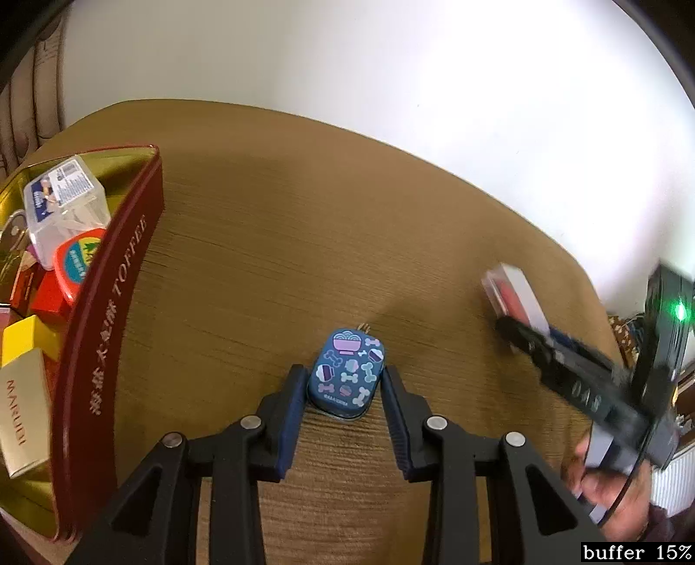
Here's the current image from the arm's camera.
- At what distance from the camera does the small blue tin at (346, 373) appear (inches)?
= 4.2
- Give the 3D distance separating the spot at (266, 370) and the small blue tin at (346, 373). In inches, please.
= 2.2
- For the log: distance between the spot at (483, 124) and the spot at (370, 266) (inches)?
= 14.5
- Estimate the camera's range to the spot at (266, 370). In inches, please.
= 5.5
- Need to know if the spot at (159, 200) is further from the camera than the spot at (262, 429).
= Yes.
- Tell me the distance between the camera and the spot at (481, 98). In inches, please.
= 12.0
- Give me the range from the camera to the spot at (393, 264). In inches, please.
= 8.6
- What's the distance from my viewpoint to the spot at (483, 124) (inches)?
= 13.3
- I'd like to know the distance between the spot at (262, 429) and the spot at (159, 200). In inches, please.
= 7.6
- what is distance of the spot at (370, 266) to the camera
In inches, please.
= 8.3
